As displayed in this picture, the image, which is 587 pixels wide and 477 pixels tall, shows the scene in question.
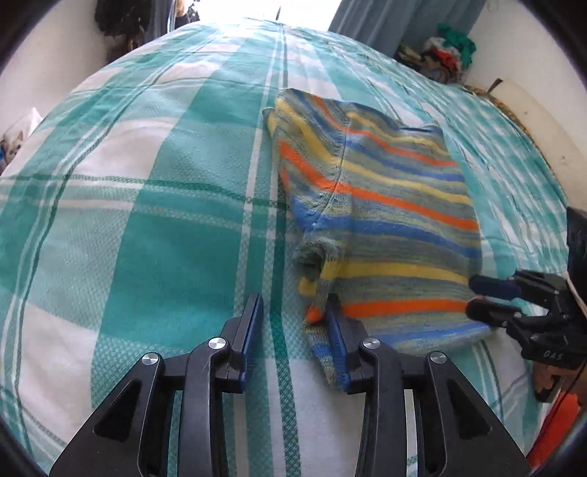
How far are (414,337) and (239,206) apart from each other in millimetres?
131

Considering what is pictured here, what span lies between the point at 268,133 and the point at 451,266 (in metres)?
0.183

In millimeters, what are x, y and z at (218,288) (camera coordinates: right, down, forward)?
(-35, 22, 104)

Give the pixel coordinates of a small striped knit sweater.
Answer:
(385, 216)

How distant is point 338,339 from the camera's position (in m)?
0.084

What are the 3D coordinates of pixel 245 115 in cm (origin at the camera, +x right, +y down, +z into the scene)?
(-4.1, -11.6, 18.0)

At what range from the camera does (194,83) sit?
19.8cm

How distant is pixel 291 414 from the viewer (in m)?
0.078

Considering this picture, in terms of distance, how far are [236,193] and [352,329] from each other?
0.331 feet

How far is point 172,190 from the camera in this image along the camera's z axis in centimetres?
12.4

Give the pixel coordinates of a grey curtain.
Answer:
(396, 22)

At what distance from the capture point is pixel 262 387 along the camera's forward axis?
83 millimetres

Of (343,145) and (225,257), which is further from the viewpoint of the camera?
(343,145)

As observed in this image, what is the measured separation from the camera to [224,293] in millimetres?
103

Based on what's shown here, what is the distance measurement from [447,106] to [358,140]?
0.927 meters

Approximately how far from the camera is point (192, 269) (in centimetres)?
10.5

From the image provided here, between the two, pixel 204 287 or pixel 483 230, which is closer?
pixel 204 287

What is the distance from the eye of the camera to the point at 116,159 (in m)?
0.124

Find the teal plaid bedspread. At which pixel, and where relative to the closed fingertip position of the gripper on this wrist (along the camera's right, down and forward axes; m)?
(164, 206), offset (-0.074, -0.057, -0.012)

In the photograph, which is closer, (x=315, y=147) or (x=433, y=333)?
(x=433, y=333)
